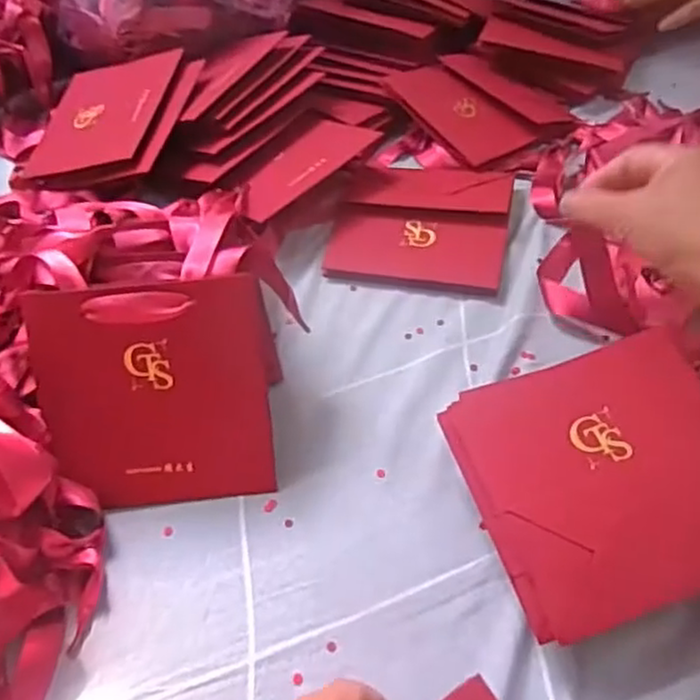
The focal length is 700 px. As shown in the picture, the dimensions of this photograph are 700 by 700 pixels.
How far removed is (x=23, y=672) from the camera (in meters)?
0.382

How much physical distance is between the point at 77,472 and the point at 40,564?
0.200 ft

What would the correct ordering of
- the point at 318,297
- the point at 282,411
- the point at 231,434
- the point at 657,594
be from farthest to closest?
the point at 318,297
the point at 282,411
the point at 231,434
the point at 657,594

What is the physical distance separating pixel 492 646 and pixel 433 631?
32mm

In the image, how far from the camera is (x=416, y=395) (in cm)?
48.9

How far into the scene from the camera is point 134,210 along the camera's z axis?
49.2 cm

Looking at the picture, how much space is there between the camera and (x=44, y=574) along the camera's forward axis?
1.331 ft

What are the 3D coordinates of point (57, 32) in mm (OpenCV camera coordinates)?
(-314, -341, 755)

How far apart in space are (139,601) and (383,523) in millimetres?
150

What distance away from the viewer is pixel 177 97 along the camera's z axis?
2.102 ft

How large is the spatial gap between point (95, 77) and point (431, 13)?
1.166 feet

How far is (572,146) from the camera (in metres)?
0.651

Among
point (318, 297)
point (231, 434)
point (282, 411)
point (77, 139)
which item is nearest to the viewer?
point (231, 434)

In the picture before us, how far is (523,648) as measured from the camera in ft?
1.227

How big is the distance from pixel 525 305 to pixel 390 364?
0.372 feet

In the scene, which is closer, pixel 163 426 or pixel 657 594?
pixel 657 594

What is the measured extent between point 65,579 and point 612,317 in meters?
0.391

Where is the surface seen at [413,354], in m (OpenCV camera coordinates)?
(0.046, 0.003, 0.513)

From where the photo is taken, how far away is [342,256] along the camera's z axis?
576 mm

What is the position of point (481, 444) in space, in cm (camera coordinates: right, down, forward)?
(7.4, 5.3, 39.5)

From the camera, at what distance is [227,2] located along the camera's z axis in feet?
2.290
